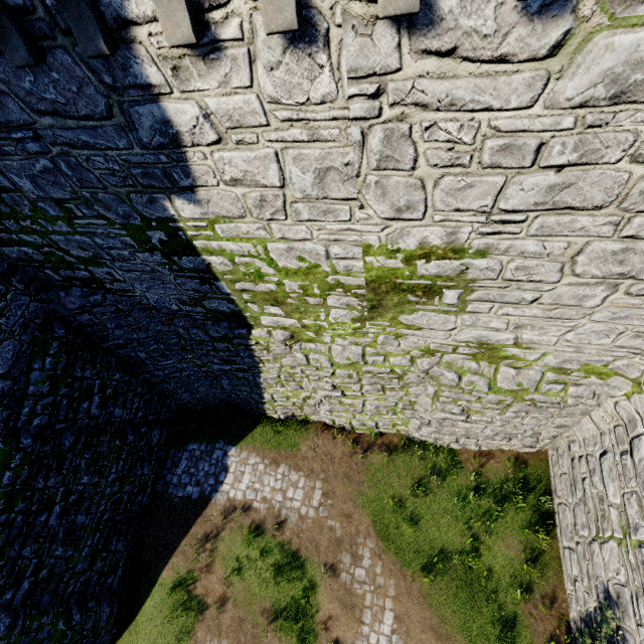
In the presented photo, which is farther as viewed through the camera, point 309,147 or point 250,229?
point 250,229

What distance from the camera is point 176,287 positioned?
25.4 ft

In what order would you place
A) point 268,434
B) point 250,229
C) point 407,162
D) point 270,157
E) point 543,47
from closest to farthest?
point 543,47
point 407,162
point 270,157
point 250,229
point 268,434

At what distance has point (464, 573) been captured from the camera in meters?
9.88

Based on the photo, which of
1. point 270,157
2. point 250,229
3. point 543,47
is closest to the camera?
point 543,47

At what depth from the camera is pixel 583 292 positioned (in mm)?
5168

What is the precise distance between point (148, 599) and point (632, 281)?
1596cm

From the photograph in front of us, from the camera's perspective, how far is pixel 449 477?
11062 millimetres

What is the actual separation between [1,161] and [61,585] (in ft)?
38.3

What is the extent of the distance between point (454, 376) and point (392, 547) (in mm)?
6407

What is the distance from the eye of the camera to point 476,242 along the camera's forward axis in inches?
185

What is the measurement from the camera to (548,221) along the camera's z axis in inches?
164

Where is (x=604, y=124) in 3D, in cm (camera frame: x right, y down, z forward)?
(272, -191, 311)

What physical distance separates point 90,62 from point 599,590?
45.9 feet

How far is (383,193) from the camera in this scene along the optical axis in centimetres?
429

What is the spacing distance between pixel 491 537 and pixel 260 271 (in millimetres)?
10871

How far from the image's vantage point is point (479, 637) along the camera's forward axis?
9062 millimetres

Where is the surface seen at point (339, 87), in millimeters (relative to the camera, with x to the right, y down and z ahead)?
(179, -2391, 3277)

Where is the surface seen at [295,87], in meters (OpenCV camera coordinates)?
(-0.28, -2.45, 3.36)

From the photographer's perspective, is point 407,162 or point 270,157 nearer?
point 407,162

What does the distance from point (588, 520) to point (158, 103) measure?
12886 mm

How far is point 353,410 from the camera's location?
1119 cm

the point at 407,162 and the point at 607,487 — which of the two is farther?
the point at 607,487
